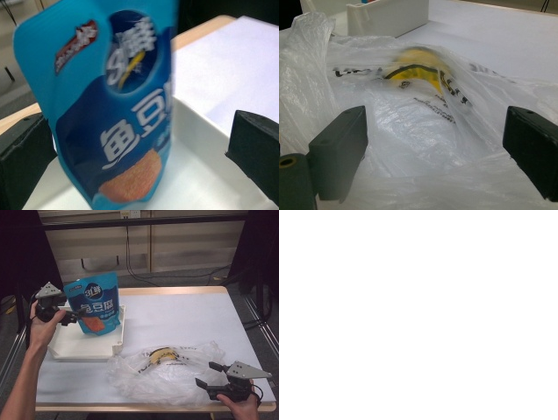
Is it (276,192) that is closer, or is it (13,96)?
(276,192)

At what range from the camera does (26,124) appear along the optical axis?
8.0 cm

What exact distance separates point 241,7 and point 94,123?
4.512 ft

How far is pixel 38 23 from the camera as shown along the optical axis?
8.6cm

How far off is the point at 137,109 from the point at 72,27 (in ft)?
0.284

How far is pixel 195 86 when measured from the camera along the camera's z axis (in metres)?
0.430

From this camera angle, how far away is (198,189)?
284 mm

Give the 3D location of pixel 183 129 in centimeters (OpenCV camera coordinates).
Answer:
(6.6, 3.8, 31.1)

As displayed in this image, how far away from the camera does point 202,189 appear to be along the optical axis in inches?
11.17

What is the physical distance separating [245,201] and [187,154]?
9.2 cm

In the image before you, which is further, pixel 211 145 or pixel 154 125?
pixel 211 145

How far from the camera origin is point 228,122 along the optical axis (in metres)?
0.366

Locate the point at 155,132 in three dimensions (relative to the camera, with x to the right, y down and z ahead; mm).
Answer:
(16, 28, 201)

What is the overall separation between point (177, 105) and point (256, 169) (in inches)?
8.53

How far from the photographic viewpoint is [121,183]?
0.674 ft

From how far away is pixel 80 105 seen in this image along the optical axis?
0.401 ft

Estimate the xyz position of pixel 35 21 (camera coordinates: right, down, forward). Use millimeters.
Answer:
(-47, -37, 85)

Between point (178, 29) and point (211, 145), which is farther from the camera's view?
point (178, 29)

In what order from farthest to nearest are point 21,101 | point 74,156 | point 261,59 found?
1. point 21,101
2. point 261,59
3. point 74,156

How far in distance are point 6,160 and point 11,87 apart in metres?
1.696

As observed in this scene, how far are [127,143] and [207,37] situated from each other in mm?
484

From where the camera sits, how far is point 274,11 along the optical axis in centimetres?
107.0

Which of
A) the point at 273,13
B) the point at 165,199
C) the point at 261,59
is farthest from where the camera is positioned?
the point at 273,13
